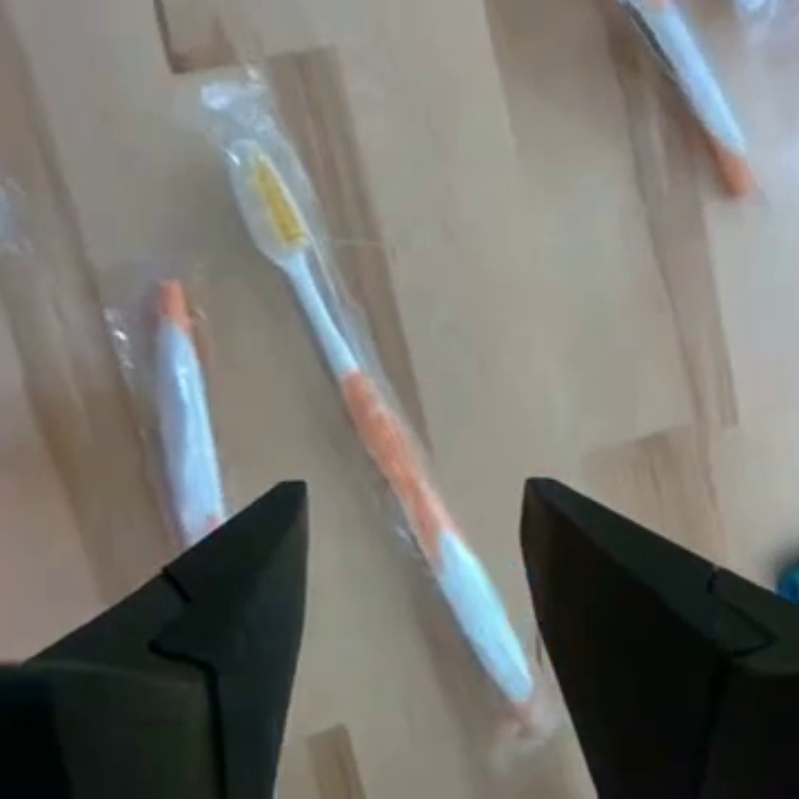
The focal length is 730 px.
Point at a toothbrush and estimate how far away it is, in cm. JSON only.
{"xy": [285, 240], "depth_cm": 19.1}
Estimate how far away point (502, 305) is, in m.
0.205
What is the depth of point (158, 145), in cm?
18.3
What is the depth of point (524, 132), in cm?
20.3
